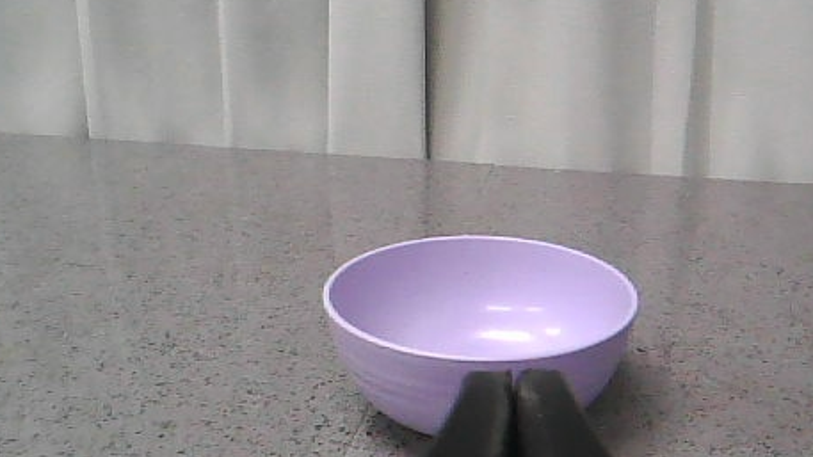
Input: Please say distance from gripper finger tip until the lavender bowl located at (429, 310).
Output: around 12.0 in
